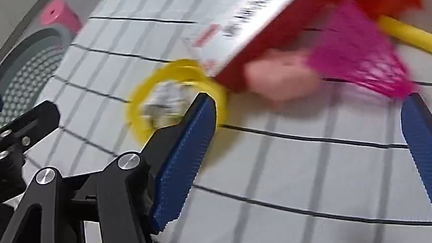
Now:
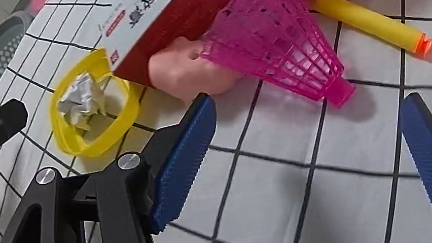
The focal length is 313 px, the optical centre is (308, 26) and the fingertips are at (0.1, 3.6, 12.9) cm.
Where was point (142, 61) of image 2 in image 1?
[239, 69]
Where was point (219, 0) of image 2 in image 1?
[303, 19]
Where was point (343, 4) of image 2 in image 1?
[398, 24]
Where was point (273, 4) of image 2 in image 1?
[359, 23]
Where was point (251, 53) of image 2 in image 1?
[346, 61]
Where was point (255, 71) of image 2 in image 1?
[343, 74]
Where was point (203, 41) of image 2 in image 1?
[296, 52]
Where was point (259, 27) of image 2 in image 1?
[353, 41]
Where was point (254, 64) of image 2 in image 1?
[343, 68]
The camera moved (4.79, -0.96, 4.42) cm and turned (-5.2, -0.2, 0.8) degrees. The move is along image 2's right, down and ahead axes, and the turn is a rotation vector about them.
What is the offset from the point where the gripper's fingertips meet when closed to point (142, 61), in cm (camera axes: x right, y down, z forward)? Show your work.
Match in image 1: (239, 69)
Lens distortion: too large to triangulate
Depth by eye ≈ 15.6 cm
Right of the camera ≈ -9.2 cm
Down from the camera ≈ 2.0 cm
From the fingertips = (right, down, depth) - fingertips = (-9.2, 2.0, 15.6) - (0.1, 3.6, 12.9) = (-9.3, -1.6, 2.7) cm
If I closed now, would that point be between the fingertips? no
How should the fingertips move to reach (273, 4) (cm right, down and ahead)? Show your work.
Match in image 1: (359, 23)
Lens distortion: small
With the camera's turn undone = (359, 23) rotated by (5.2, 0.2, -0.8) degrees = (360, -6)
Parallax in x = 360 - 273 = 87 px
Pixels from centre = 360 - 308 = 52 px
Depth = (focal length × move right - pixels from centre × move ahead) / parallax = (313 × 4.79 - 52 × 4.42) / 87 = (1499.27 - 229.84) / 87 = 1269.43 / 87 = 14.6 cm
Right of the camera = (x - centre x) × depth / focal length = (273 - 308) × 14.6 / 313 = -1.6 cm
Down from the camera = (y - centre y) × depth / focal length = (4 - 26) × 14.6 / 313 = -1.0 cm
From the fingertips = (right, down, depth) - fingertips = (-1.6, -1.0, 14.6) - (0.1, 3.6, 12.9) = (-1.7, -4.6, 1.7) cm
If I closed now, would that point be between the fingertips? no
